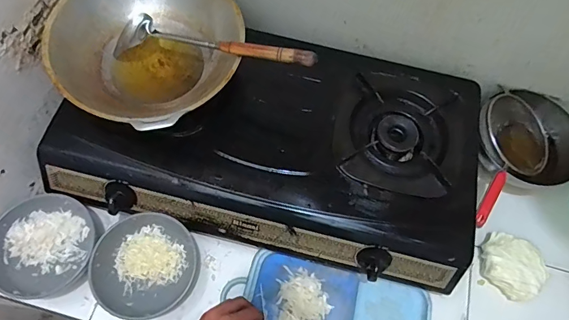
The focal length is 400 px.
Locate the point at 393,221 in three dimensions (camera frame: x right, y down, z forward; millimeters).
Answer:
(170, 97, 626)

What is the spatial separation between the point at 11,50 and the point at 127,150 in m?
0.212

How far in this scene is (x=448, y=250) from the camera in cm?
61.8

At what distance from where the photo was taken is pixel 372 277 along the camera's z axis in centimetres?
63.1

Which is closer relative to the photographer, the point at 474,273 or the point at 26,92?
the point at 26,92

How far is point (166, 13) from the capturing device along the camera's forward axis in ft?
2.289

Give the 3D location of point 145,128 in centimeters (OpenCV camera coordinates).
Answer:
(-18.2, -4.1, 52.6)

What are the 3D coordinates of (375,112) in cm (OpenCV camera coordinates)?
(16.0, -8.4, 70.7)

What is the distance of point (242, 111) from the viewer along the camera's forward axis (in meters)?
0.692

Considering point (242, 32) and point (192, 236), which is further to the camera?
point (192, 236)

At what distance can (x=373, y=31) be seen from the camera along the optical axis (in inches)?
30.03

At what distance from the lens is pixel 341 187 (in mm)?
640

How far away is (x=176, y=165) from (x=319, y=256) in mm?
278

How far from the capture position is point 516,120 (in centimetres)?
81.3

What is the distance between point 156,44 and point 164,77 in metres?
0.061

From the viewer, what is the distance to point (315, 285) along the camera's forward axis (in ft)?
2.150

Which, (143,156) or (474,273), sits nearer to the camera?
(143,156)

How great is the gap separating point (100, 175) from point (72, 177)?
5.4 cm

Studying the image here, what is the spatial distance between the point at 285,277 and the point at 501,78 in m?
0.561

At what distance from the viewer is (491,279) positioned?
0.689 metres

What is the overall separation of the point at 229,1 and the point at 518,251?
2.129 feet
